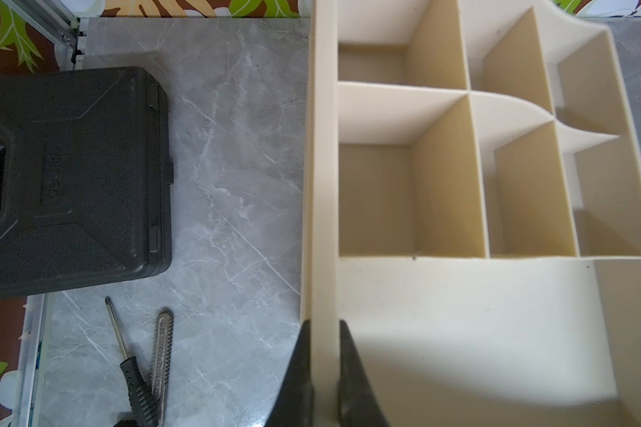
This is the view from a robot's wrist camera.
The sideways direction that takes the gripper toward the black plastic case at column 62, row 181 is left.
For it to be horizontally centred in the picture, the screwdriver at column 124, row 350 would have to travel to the right.
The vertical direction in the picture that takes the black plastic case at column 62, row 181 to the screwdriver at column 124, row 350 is down.
